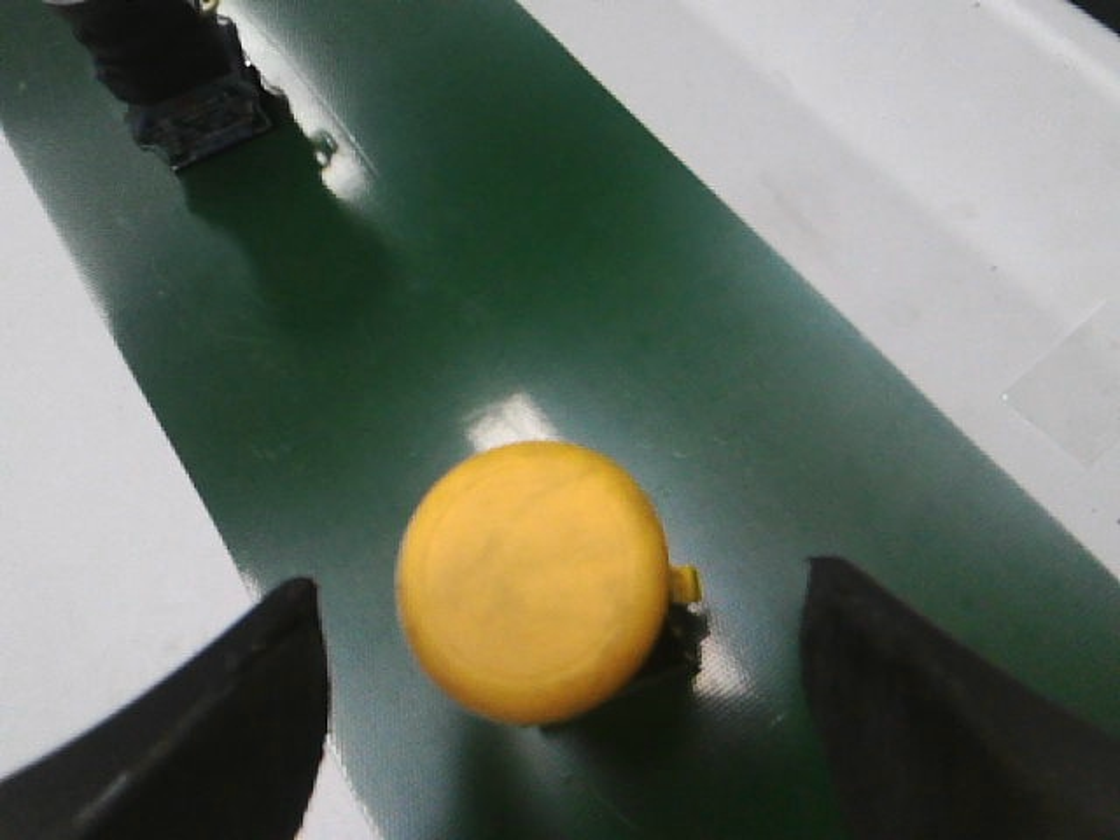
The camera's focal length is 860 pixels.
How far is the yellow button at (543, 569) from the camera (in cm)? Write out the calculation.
True size ≈ 3.9 cm
Endpoints: (434, 679), (632, 481)
Size in pixels = √((632 − 434)² + (679 − 481)²) = 280 px
Depth = focal length × true size ÷ size in pixels = 860 × 3.9 ÷ 280 = 12.0 cm
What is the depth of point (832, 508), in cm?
18.4
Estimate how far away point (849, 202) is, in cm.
28.6
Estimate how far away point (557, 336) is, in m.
0.21
